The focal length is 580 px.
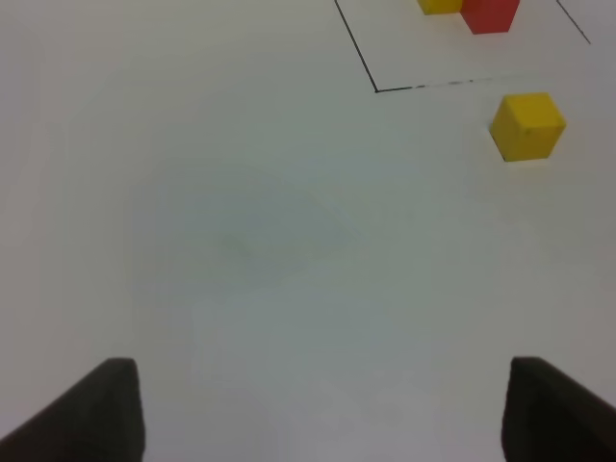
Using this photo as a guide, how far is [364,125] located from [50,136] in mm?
261

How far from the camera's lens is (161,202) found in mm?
448

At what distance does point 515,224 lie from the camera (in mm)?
447

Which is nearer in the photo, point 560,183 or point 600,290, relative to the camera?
point 600,290

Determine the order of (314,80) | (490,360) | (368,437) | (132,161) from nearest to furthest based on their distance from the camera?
(368,437) < (490,360) < (132,161) < (314,80)

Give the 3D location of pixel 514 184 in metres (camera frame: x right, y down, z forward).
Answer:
(0.166, -0.035, 0.471)

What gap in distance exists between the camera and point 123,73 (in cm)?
53.3

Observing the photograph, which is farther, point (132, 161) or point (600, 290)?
point (132, 161)

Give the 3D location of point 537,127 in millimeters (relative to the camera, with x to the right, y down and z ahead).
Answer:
(179, -78, 459)

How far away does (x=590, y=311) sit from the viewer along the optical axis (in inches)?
15.98

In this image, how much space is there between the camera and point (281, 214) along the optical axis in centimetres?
44.5

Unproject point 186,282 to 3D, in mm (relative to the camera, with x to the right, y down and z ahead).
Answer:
(-84, 38, 407)

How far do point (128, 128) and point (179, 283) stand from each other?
0.16 m

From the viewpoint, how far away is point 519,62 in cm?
56.2

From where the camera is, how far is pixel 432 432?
0.35m

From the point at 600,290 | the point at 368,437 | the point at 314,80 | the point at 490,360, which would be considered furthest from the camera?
the point at 314,80

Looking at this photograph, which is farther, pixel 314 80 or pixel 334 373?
pixel 314 80

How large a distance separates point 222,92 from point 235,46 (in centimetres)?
6.6

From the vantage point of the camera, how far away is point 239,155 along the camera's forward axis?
18.88 inches

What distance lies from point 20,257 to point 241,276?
0.15 m

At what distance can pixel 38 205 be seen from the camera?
44.2 cm

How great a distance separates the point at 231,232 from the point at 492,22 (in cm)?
34.7

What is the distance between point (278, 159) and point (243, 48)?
5.73 inches
